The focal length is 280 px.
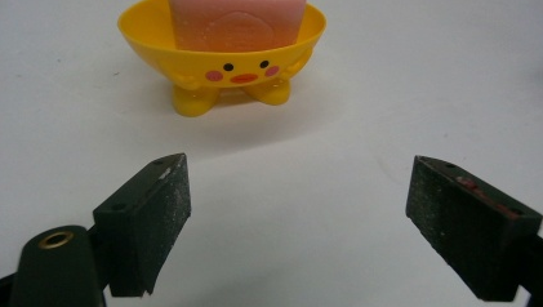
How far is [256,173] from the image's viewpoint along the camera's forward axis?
176 millimetres

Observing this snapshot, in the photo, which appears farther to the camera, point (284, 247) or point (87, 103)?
point (87, 103)

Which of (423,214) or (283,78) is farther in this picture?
(283,78)

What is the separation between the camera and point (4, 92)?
0.18 meters

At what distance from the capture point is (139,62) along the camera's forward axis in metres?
0.22

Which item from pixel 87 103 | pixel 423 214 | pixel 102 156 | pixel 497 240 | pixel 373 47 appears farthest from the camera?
pixel 373 47

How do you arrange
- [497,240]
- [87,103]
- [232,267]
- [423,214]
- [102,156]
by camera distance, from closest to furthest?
[497,240], [423,214], [232,267], [102,156], [87,103]

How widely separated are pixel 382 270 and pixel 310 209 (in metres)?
0.05

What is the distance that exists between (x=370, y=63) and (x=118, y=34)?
0.23 m

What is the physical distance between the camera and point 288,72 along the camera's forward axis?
0.18m

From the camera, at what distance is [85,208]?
0.15 m

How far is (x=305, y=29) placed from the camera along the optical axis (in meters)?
0.20

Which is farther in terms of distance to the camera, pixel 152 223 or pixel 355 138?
pixel 355 138

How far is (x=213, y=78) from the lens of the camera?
0.16 meters

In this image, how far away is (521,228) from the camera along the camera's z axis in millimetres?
61

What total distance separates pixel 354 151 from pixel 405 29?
0.20 m

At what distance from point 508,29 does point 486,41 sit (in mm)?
60

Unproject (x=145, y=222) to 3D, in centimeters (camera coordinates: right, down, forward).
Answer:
(-3.1, 1.7, 6.9)

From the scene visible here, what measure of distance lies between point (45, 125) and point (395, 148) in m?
0.23

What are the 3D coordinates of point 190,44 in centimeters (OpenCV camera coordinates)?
(-4.8, -6.5, 16.6)

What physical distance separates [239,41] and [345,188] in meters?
0.11

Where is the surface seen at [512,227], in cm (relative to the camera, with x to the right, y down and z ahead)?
(5.3, 1.6, 6.1)

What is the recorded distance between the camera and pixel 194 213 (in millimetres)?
156
